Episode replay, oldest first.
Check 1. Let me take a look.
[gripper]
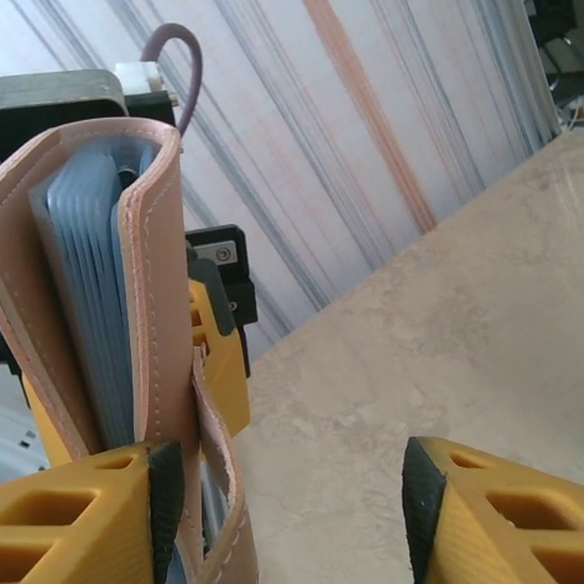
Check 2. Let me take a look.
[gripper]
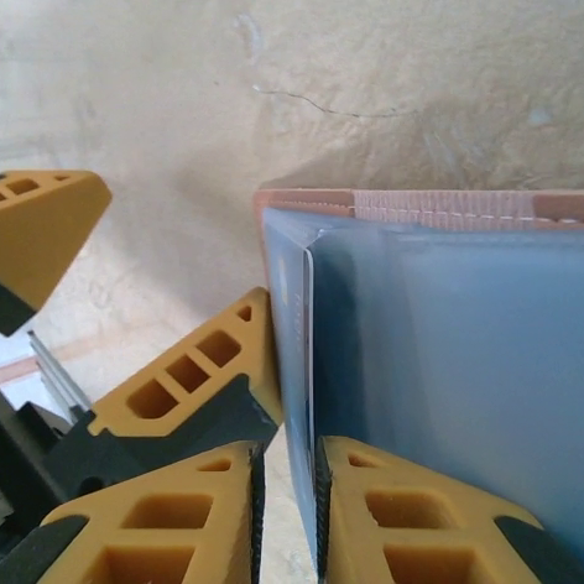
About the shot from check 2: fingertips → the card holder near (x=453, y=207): 0.057m
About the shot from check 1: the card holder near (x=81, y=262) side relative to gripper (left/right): left
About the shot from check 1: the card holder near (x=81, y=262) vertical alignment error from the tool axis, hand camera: 0.041m up
